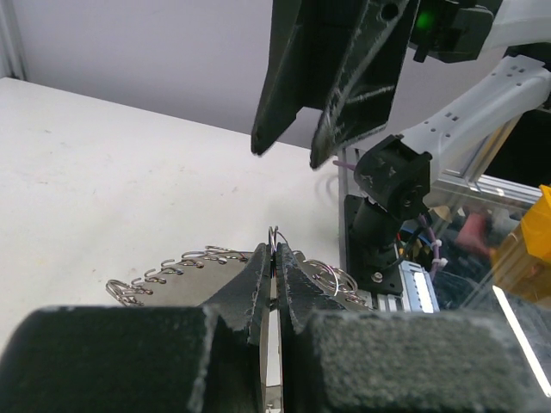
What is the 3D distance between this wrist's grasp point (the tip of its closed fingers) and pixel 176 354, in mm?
114

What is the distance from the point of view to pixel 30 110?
0.60 metres

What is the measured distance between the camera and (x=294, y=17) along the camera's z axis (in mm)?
169

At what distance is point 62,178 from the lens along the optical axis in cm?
46.8

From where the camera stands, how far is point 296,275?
0.341 ft

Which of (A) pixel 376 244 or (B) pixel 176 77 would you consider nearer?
(A) pixel 376 244

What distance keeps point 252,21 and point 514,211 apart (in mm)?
630

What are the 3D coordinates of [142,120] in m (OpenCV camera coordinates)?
(-0.259, -0.174, 0.651)

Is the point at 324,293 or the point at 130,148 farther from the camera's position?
the point at 130,148

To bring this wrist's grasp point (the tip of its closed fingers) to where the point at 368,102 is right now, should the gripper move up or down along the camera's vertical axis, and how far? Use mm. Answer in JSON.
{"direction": "up", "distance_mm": 78}

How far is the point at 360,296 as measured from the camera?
0.41m

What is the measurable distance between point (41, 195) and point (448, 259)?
57.3 centimetres

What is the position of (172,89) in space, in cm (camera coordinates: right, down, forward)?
(-22.1, -25.8, 71.8)

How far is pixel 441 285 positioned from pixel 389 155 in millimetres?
193

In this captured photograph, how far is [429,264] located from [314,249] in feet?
0.57

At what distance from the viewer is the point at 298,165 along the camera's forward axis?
24.76 inches

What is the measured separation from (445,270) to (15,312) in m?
0.52

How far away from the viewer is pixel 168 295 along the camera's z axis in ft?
1.07

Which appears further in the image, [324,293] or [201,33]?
[201,33]

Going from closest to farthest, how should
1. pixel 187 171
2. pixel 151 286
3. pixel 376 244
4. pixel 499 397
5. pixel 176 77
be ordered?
pixel 499 397, pixel 151 286, pixel 376 244, pixel 187 171, pixel 176 77

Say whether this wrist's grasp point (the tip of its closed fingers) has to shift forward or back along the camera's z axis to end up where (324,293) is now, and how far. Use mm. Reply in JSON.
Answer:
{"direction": "back", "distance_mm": 59}

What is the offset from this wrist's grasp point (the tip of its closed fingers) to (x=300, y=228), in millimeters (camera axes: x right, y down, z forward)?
(36, 9, 337)

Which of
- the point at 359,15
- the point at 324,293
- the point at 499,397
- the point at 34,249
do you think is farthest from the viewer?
the point at 34,249

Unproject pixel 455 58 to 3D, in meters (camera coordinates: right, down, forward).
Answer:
(0.154, -0.130, 0.286)

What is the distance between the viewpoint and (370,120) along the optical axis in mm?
198

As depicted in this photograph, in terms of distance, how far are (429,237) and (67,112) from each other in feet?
2.21

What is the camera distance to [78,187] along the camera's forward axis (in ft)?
1.51
